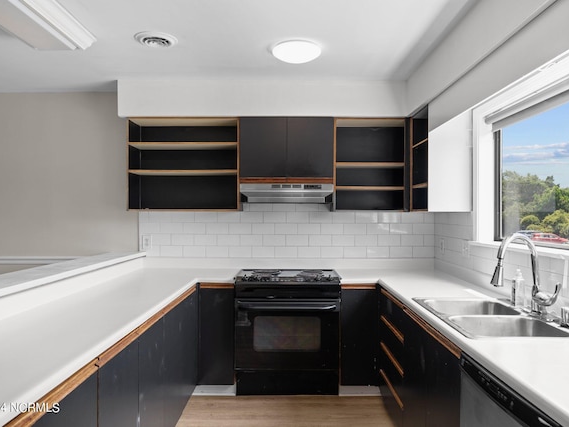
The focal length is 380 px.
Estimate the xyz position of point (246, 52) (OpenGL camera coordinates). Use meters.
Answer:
(-0.25, 1.06, -2.53)

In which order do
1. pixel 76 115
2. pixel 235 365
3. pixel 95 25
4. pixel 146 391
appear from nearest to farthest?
pixel 146 391
pixel 95 25
pixel 235 365
pixel 76 115

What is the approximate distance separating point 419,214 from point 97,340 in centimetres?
279

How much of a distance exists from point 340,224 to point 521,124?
62.0 inches

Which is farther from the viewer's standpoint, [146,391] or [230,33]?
[230,33]

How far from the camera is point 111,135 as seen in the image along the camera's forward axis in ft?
11.2

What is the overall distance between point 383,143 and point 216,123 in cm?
147

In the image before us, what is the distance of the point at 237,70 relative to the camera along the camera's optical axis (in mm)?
2847

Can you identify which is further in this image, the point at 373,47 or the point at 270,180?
the point at 270,180

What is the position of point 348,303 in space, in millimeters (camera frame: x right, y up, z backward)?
(476, -670, -2853)

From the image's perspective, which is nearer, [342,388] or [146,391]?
[146,391]

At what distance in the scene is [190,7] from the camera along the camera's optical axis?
1.98 m

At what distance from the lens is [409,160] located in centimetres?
311

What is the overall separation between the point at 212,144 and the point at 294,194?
775 millimetres

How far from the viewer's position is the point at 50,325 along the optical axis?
1626 millimetres

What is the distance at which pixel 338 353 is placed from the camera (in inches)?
111

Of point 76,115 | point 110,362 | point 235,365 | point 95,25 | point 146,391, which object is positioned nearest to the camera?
point 110,362

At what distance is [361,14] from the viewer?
6.69ft

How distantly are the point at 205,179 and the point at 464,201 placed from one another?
2112mm

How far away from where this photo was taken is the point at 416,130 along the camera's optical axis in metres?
3.08

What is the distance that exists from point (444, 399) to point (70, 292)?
80.3 inches

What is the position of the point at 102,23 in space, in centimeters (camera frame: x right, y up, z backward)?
(-101, 106, -215)

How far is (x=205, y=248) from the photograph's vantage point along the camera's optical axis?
11.2 ft
